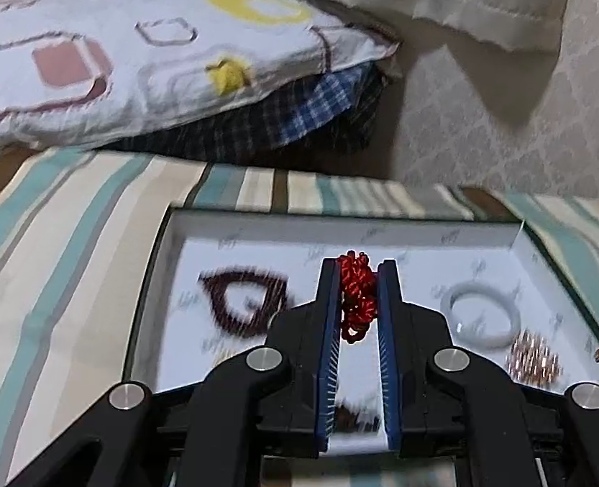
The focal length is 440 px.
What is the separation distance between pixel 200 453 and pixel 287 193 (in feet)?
1.313

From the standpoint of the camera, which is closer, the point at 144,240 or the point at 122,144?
the point at 144,240

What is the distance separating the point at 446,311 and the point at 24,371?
1.035 ft

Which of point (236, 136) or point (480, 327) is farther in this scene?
point (236, 136)

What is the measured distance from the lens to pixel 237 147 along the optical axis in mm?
832

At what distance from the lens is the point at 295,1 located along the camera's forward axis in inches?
39.39

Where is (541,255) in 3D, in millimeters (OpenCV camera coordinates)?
(218, 17, 363)

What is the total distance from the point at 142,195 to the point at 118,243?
73 millimetres

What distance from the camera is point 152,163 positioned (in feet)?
1.615

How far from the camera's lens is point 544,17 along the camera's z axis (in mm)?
663

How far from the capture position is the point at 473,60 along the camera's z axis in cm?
85.1

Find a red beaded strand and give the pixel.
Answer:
(357, 295)

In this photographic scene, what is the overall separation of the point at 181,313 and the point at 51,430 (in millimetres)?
130

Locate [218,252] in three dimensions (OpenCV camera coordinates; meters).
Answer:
(-0.068, 0.008, 0.368)

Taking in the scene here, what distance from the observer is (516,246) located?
39.9 cm

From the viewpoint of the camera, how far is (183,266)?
351 mm

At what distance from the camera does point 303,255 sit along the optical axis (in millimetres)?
378

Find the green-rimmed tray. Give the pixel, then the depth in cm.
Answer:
[569, 303], 32.0 cm

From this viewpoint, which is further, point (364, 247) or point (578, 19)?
point (578, 19)
